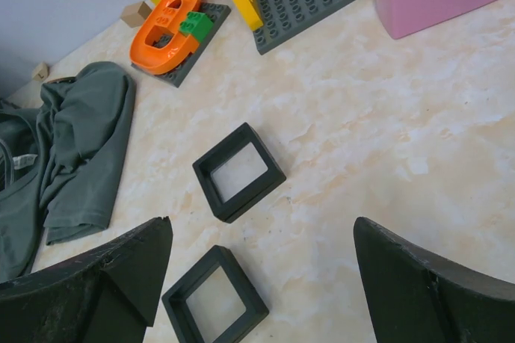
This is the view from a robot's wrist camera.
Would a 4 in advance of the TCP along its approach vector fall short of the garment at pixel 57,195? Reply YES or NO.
YES
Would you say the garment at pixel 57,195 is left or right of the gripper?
left
